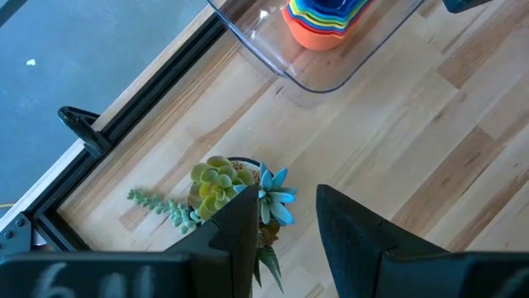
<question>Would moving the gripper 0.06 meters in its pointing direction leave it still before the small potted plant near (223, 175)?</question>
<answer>yes</answer>
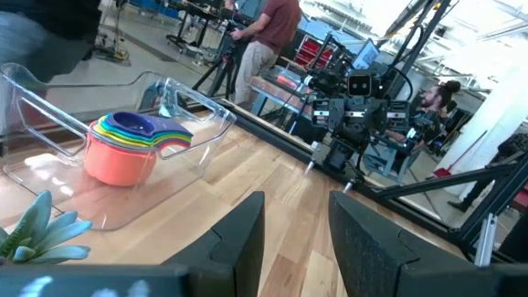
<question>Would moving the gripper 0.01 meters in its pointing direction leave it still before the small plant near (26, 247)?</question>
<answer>yes</answer>
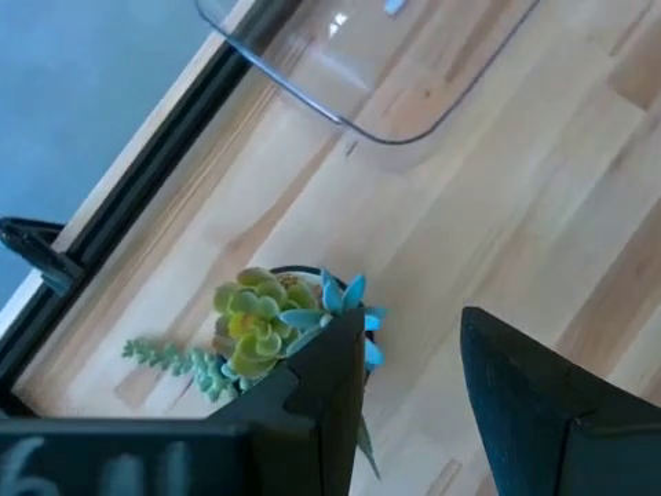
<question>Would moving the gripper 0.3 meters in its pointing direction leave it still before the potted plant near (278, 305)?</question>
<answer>no</answer>
